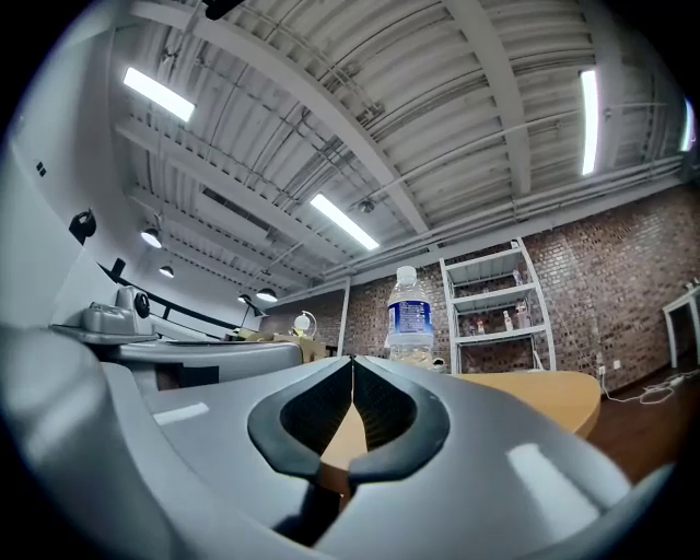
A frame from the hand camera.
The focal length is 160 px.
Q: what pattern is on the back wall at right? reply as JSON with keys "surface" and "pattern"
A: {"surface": "wall", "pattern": "brick"}
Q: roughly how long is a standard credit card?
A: about 8.6 cm
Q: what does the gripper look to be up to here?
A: probably reaching for the item on the table
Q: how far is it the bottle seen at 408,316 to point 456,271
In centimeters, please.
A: 210
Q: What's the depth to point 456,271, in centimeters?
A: 188
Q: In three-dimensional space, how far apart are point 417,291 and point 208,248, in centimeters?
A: 602
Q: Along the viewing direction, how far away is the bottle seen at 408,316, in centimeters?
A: 21
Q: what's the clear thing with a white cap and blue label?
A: plastic water bottle
